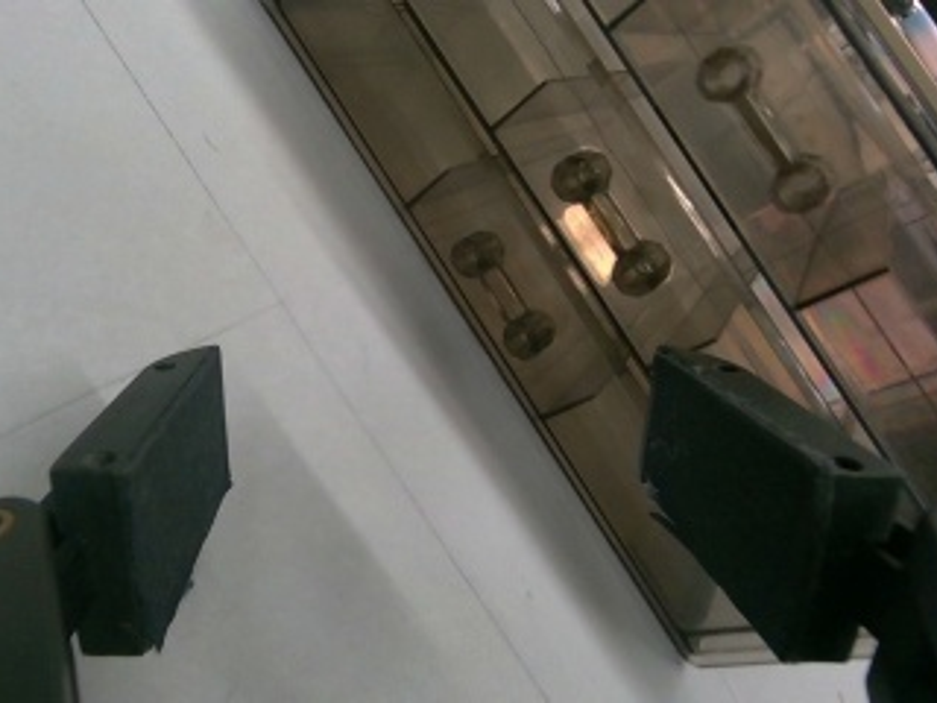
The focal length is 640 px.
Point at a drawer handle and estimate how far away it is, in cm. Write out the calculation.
Pixel: (581, 171)
Endpoints: (568, 156), (655, 288)
Size in the image = sqrt((655 - 568)^2 + (288 - 156)^2) = 158 px
True size ≈ 3.6 cm
Distance = focal length * true size / size in the image = 640 * 3.6 / 158 = 14.6 cm
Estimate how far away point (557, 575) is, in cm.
16.5
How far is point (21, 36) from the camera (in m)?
0.133
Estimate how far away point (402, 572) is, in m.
0.136
